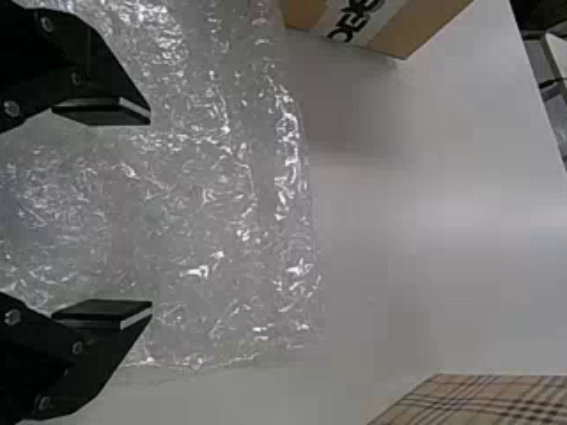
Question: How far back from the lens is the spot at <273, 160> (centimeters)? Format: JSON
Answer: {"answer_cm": 21.3}

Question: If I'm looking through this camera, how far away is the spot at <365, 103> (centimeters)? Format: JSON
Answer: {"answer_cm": 28.5}

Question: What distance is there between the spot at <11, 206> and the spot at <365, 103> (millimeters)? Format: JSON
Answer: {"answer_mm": 226}

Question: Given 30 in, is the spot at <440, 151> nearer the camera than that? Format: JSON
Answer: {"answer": true}

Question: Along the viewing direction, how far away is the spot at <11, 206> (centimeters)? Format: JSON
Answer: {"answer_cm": 15.3}

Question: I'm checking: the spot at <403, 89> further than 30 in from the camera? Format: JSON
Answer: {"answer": false}

